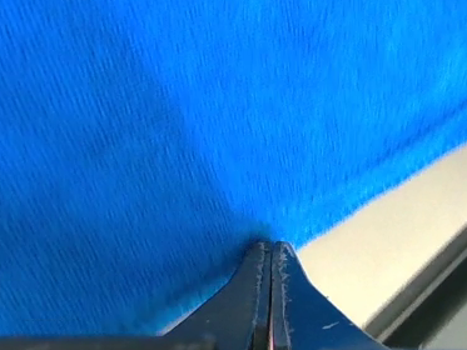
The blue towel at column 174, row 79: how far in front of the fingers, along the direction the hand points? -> 1.4 cm from the fingertips.
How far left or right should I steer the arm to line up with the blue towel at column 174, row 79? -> My estimate is 2.3 cm to the left.
